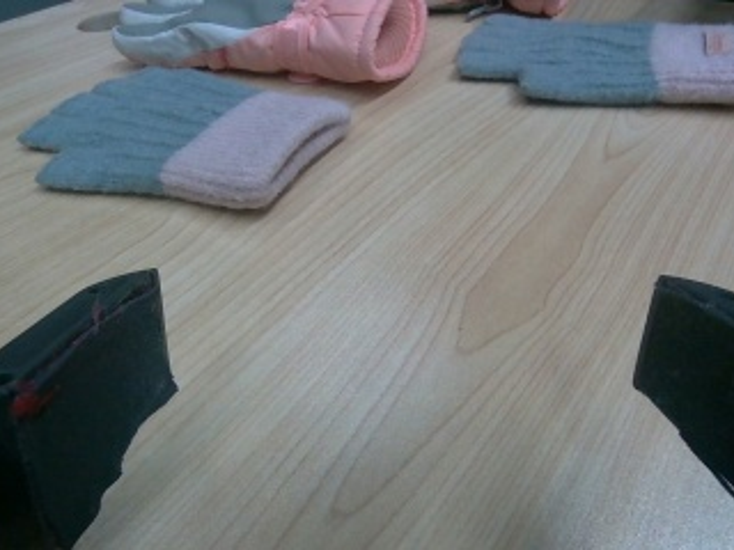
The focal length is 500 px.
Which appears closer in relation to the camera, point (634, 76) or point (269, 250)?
point (269, 250)

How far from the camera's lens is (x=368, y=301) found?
0.166 metres

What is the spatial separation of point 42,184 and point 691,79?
30.7 cm

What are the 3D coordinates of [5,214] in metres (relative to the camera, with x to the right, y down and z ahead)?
(-0.157, -0.026, 0.211)

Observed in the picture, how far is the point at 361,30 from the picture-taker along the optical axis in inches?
9.79

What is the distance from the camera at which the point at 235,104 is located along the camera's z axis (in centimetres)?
24.6

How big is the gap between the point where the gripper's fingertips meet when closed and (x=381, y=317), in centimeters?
4.8

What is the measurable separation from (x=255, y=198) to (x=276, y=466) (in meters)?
0.109

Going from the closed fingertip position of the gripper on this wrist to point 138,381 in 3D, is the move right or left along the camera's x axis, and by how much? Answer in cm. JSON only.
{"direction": "left", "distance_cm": 4.4}

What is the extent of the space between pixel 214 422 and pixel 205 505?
0.022 m

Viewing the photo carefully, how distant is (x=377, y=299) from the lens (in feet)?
0.547

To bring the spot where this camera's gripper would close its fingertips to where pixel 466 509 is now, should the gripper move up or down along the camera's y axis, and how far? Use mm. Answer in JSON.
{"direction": "down", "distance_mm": 48}

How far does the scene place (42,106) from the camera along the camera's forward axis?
0.286 metres

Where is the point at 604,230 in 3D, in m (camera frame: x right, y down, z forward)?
(0.088, -0.017, 0.187)

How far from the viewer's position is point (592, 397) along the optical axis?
13.8 centimetres

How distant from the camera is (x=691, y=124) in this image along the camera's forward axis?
0.238 metres

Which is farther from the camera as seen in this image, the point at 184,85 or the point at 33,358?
the point at 184,85

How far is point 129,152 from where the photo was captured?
0.225 m

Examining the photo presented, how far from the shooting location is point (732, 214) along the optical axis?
191 millimetres

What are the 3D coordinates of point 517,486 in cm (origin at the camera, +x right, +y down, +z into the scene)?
(3.6, 5.2, 12.1)

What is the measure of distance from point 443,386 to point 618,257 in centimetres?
8.4

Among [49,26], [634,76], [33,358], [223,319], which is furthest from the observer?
[49,26]

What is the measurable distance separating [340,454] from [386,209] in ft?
0.340

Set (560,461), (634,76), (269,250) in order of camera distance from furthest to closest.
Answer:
(634,76) > (269,250) > (560,461)

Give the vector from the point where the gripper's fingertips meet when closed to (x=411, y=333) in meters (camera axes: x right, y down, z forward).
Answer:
(0.007, 0.011, 0.042)

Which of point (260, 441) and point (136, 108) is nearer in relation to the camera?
point (260, 441)

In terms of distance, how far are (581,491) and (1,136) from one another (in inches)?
12.35
